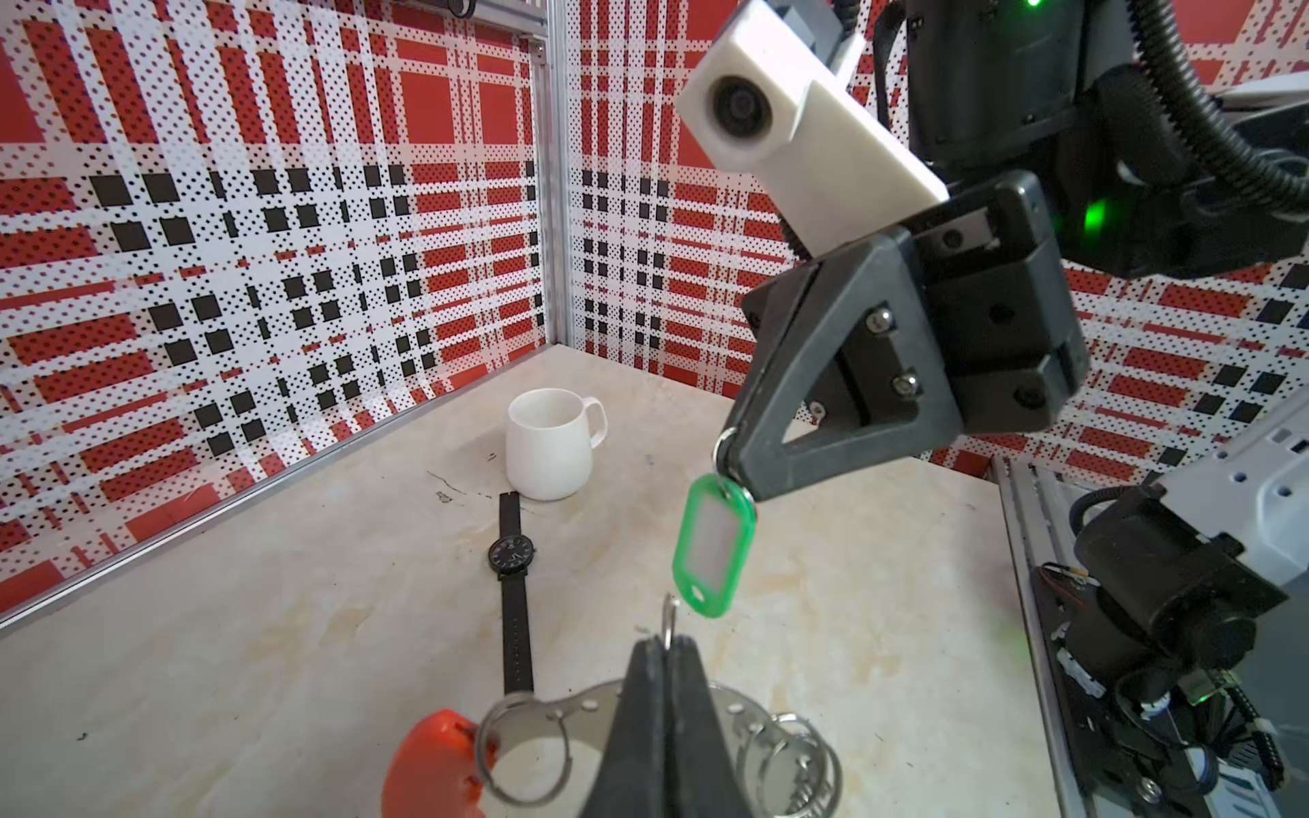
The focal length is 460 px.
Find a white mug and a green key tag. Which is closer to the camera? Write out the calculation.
White mug: at (552, 441), depth ≈ 46.3 cm
Green key tag: at (716, 538), depth ≈ 12.4 cm
Comparison: 12.4 < 46.3
Closer: green key tag
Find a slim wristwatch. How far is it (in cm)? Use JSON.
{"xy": [511, 555], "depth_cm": 42.7}
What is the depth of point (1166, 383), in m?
0.522
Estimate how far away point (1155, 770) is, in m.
0.308
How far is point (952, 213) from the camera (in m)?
0.141
